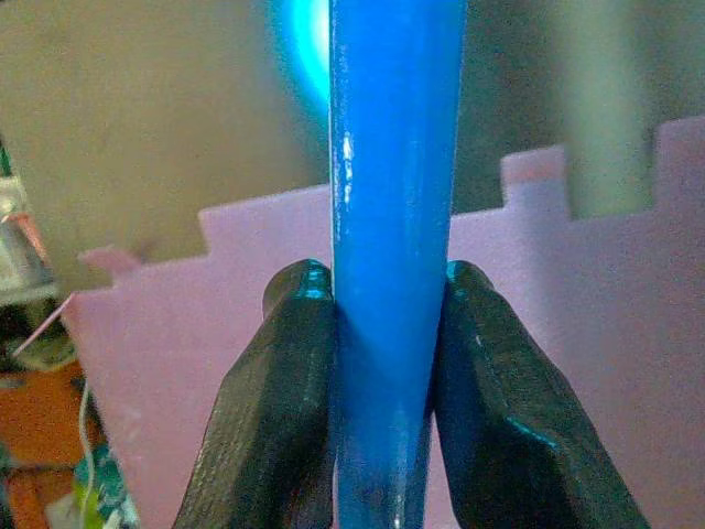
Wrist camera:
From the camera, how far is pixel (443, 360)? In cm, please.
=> 7.9
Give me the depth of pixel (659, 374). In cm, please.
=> 27.5
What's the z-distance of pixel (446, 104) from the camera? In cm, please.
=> 7.2
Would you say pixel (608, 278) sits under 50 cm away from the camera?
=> yes
